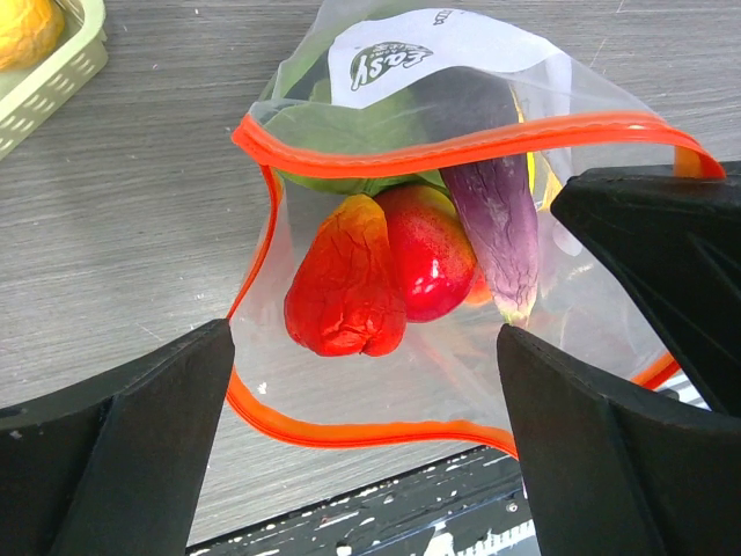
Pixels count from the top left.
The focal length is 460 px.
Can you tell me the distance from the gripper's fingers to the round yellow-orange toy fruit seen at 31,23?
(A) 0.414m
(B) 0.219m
B
